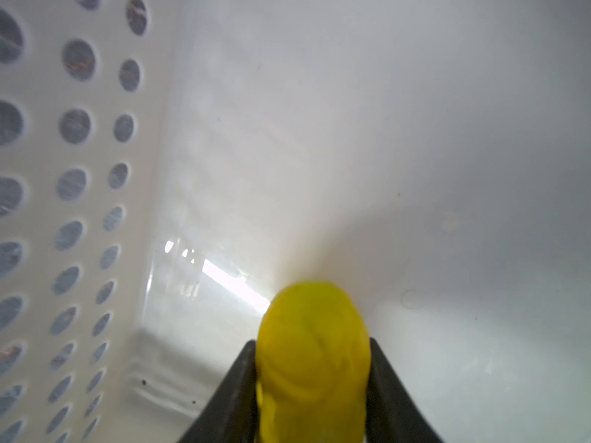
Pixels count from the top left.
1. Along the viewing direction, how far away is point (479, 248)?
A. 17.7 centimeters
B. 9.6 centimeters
B.
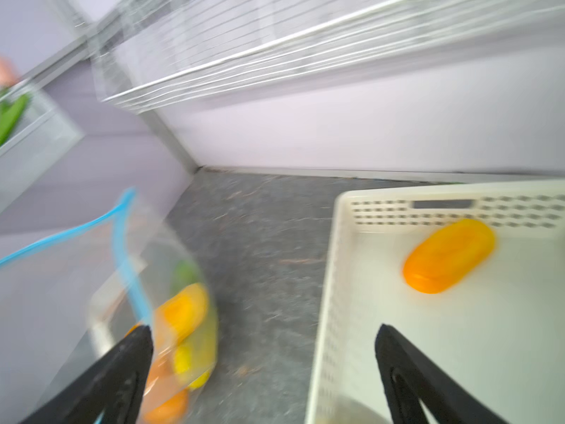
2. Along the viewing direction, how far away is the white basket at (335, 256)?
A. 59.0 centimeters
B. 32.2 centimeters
B.
